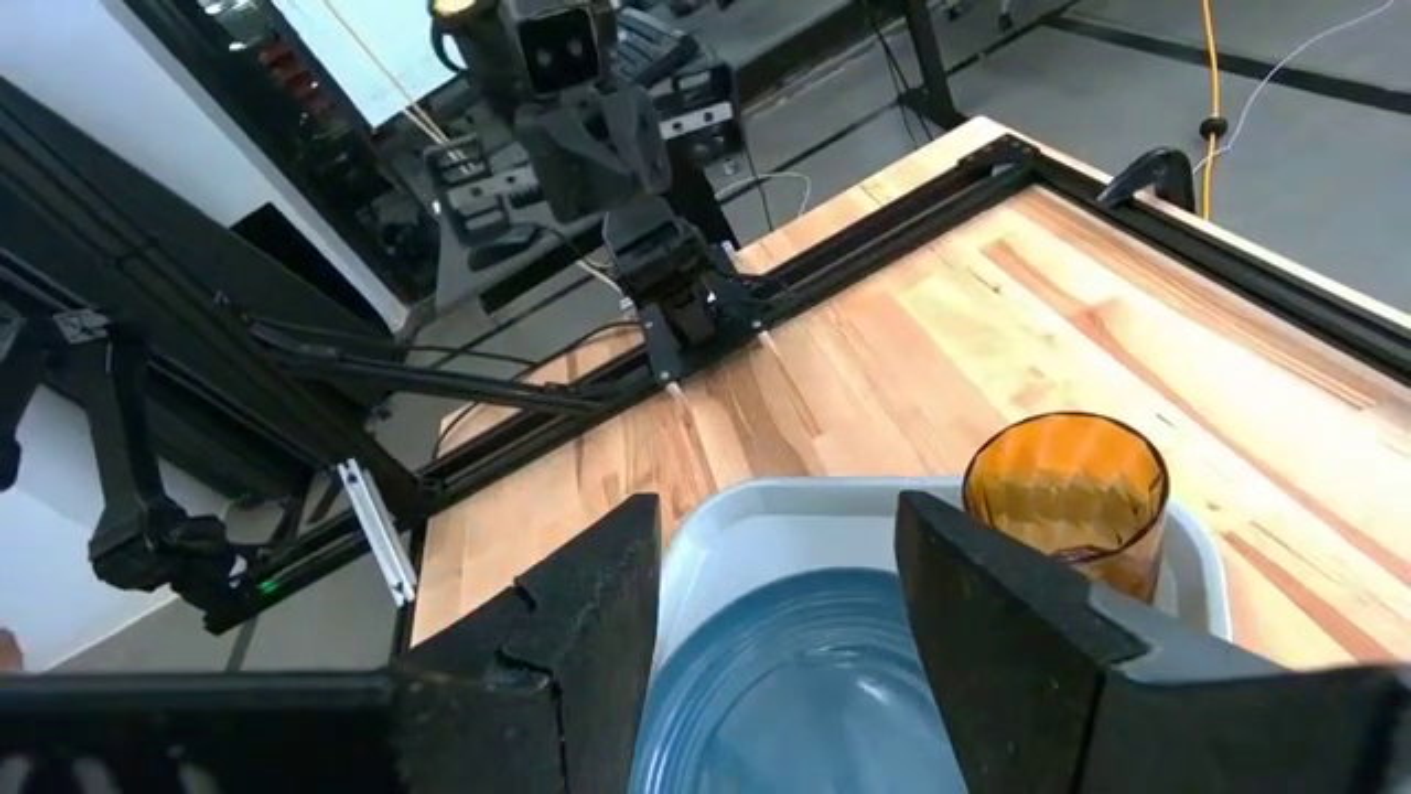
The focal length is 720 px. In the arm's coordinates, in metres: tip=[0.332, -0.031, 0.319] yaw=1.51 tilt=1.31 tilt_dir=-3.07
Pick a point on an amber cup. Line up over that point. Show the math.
Amber cup: at (1065, 475)
Going straight down, the gripper lands: below the picture
Offset right in the picture ≈ 0.079 m
Offset up in the picture ≈ 0.204 m
Picture right, in the arm's axes = (cos(yaw), sin(yaw)) = (cos(1.51), sin(1.51)) = (0.061, 0.998)
Picture up, in the arm's axes = (-sin(yaw), cos(yaw)) = (-0.998, 0.061)
Move = offset right × picture right + offset up × picture up = 0.079 × (0.061, 0.998) + 0.204 × (-0.998, 0.061) = (-0.199, 0.091) m
Target = tip + move = (0.332, -0.031) + (-0.199, 0.091) = (0.133, 0.060) m
Length of the move = √((-0.199)² + 0.091²) = 0.219 m
Lined up already (within 0.02 m)? 0.219 ≥ 0.02, so no
